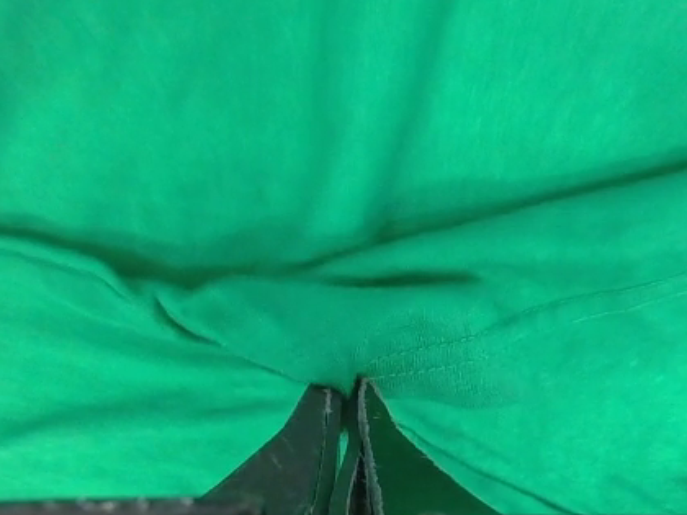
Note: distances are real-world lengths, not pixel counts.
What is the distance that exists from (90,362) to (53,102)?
0.221ft

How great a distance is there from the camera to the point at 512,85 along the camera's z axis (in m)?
0.15

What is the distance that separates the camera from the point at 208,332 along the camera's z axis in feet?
0.55

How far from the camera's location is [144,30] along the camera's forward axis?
0.14 m

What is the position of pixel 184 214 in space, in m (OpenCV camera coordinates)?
(-0.040, -0.010, 0.162)

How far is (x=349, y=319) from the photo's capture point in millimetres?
169

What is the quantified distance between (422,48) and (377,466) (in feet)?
0.33

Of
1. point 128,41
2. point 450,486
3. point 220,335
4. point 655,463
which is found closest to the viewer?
point 450,486

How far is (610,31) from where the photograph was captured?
5.91 inches

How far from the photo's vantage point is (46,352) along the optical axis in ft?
0.56

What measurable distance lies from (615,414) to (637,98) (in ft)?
0.29

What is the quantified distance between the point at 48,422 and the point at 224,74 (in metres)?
0.11

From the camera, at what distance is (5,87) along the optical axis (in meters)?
0.15

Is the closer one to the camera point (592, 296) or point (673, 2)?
point (673, 2)

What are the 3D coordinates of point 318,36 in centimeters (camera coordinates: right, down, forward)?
(-0.6, -4.9, 14.8)

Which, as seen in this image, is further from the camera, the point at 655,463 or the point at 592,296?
the point at 655,463

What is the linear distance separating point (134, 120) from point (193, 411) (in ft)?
0.26

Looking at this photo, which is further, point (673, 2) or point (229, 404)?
point (229, 404)

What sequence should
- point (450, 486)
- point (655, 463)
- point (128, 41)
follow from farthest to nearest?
1. point (655, 463)
2. point (128, 41)
3. point (450, 486)

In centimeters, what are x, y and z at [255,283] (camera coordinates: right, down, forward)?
(-2.3, 0.7, 16.6)

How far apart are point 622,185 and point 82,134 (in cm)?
13.2

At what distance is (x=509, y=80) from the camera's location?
153 mm

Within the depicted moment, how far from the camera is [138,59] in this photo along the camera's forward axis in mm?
148
